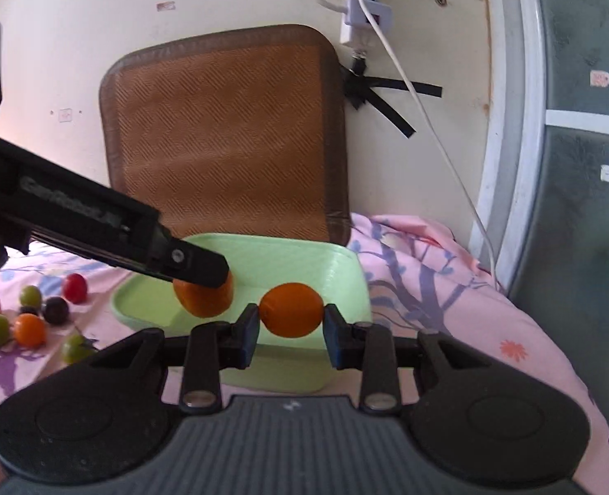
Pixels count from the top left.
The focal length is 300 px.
the brown cushion at pixel (x=227, y=139)-the pink floral cloth at pixel (x=441, y=304) closer to camera = The pink floral cloth.
camera depth of the point at (x=162, y=116) = 40 cm.
the point at (x=317, y=42) depth from viewpoint = 37 cm.
3D distance between the point at (x=317, y=42) and the brown cushion at pixel (x=227, y=139) = 19 cm.
the point at (x=226, y=142) observed depth = 41 cm.
which farther the point at (x=268, y=31) or the point at (x=95, y=364) = The point at (x=268, y=31).
camera depth of the point at (x=356, y=382) = 20 cm.
direct distance the pink floral cloth at pixel (x=441, y=304)–the point at (x=356, y=382) = 15 cm.
